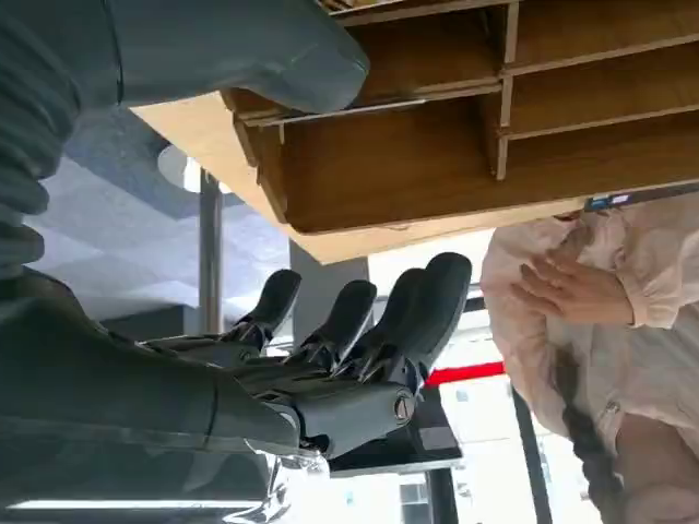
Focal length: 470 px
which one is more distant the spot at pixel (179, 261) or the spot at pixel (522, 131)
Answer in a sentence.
When the spot at pixel (179, 261) and the spot at pixel (522, 131) are compared by camera distance, the farther is the spot at pixel (179, 261).
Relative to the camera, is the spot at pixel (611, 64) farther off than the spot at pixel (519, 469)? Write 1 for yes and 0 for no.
0
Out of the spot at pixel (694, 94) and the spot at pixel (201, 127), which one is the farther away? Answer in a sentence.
Of the spot at pixel (694, 94) and the spot at pixel (201, 127), the one farther from the camera is the spot at pixel (201, 127).
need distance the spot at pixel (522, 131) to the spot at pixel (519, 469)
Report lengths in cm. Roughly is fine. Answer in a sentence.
From the spot at pixel (522, 131) to the spot at pixel (519, 469) it is 350 cm.
